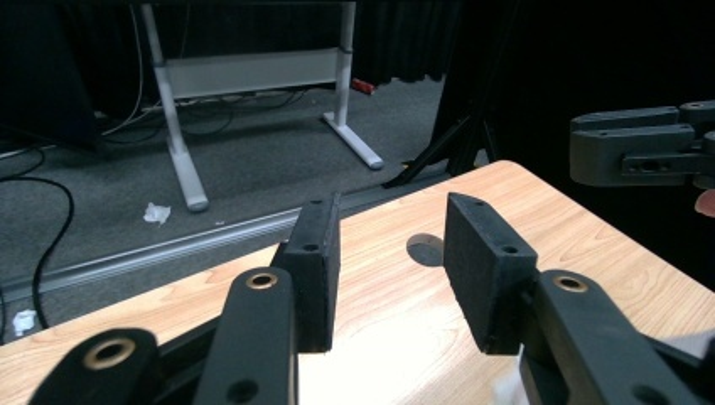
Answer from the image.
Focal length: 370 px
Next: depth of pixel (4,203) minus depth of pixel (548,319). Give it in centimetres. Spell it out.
One hundred sixteen centimetres
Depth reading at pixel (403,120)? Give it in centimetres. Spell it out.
Two hundred centimetres
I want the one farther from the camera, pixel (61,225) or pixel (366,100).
Pixel (366,100)
